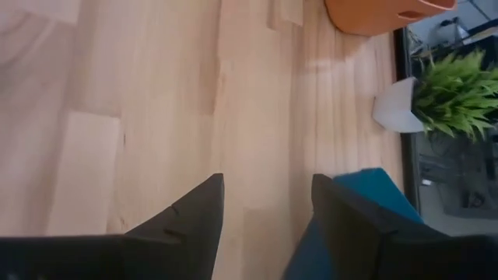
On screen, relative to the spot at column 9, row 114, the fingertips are lower.
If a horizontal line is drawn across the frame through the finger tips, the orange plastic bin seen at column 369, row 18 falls above it.
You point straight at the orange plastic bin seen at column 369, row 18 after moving 18.2 cm right and 10.0 cm up.
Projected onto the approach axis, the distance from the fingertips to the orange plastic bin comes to 34.0 cm.
